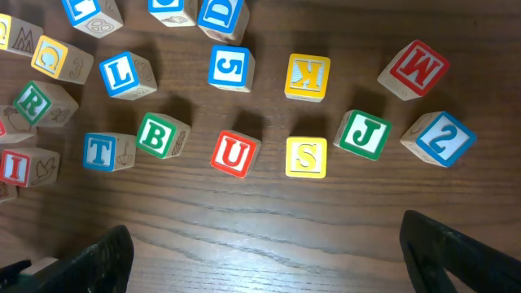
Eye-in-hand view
Q: quick one: in the image, would the yellow-topped end cube at (51, 51) go down or up to get to the yellow cube at (306, 149)?
A: down
Q: Is the gripper opening of 12mm wide enough to fit around the yellow cube at (306, 149)? (Y/N)
A: N
Q: Considering only horizontal position, should the green-topped cube at (361, 138) be moved right or left to be centred in the frame?
A: left
